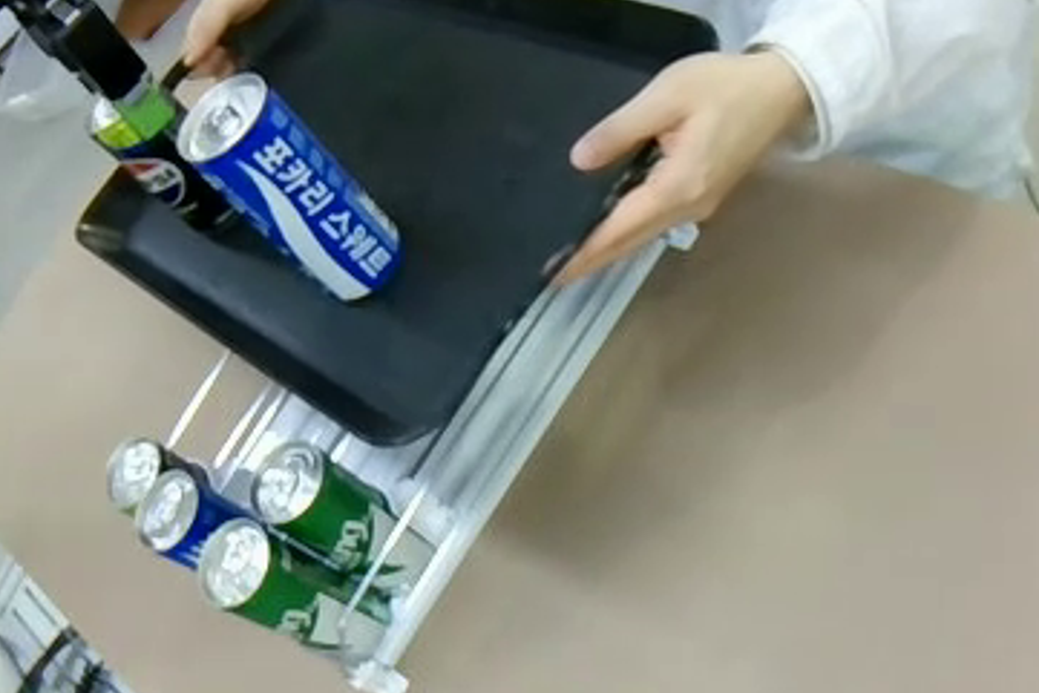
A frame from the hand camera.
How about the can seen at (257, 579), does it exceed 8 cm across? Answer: no
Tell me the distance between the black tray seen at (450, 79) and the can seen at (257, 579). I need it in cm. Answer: 32.7 cm
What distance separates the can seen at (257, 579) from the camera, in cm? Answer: 54.9 cm
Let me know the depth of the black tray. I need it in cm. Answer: 62.0 cm
